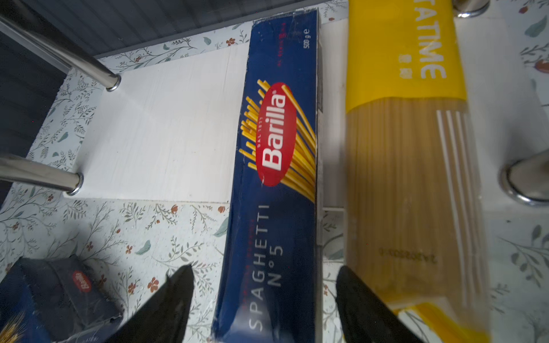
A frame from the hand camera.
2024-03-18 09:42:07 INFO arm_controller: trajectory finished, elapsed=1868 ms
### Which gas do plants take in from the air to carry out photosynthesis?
Plants take in carbon dioxide for photosynthesis.

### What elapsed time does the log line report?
1868 ms

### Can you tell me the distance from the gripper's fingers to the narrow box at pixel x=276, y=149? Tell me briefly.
approx 80 millimetres

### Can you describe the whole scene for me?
A tall blue box of Barilla spaghetti stands beside a yellow-topped package with a clear section showing long, thin contents. Around them are a white panel, shiny metal posts and a surface with a leafy floral pattern. Two dark gripper fingers reach in from the bottom edge, and part of another dark blue box is in the lower left corner.

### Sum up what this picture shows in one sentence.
A gripper's dark fingers are positioned near a blue spaghetti box and a yellow-topped package, set against a white panel and a floral-patterned surface.

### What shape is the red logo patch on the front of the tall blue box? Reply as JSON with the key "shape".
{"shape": "oval"}

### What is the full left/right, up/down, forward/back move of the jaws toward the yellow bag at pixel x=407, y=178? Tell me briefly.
Looks like 91 millimetres right, 27 millimetres up and 42 millimetres forward.

